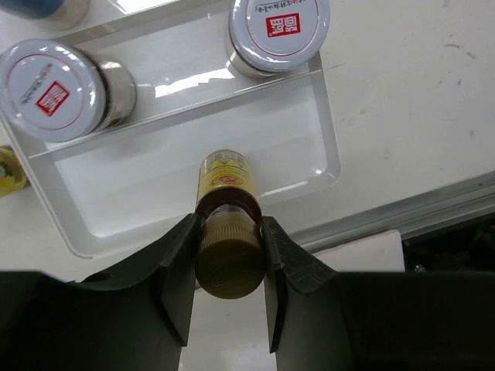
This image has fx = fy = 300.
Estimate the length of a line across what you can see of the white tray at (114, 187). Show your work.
True size ≈ 27.6 cm
Edges: (26, 167), (322, 70)
Apparent size = √((322 − 26)² + (167 − 70)²) = 311 px
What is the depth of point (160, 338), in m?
0.08
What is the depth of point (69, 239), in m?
0.28
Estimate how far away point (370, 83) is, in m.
0.29
